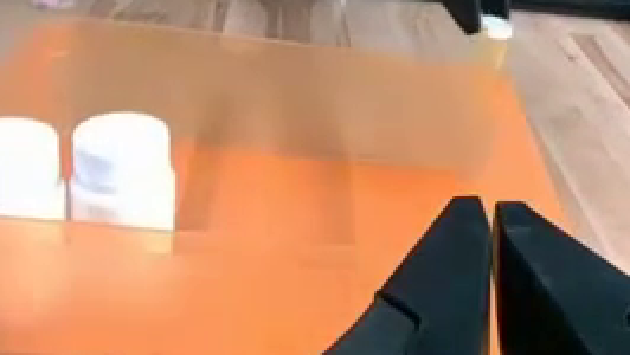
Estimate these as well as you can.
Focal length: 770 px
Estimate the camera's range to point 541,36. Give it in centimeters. 69.4 cm
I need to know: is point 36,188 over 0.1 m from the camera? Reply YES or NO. YES
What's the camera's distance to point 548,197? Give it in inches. 12.9 in
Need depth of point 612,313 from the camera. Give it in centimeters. 6.8 cm
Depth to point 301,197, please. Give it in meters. 0.425 m
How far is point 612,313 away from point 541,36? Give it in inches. 26.3 in
